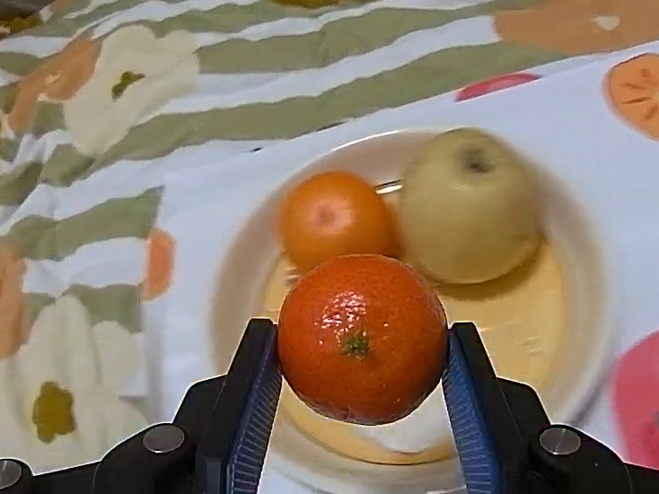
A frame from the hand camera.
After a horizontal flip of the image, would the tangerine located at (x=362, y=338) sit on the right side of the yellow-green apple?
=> yes
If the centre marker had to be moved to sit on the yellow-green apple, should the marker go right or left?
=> right
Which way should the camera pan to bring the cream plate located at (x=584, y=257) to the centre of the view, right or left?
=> right
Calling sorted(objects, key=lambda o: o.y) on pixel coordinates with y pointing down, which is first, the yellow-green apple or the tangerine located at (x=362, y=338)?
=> the yellow-green apple
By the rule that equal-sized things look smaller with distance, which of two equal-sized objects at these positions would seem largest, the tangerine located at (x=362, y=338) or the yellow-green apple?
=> the tangerine
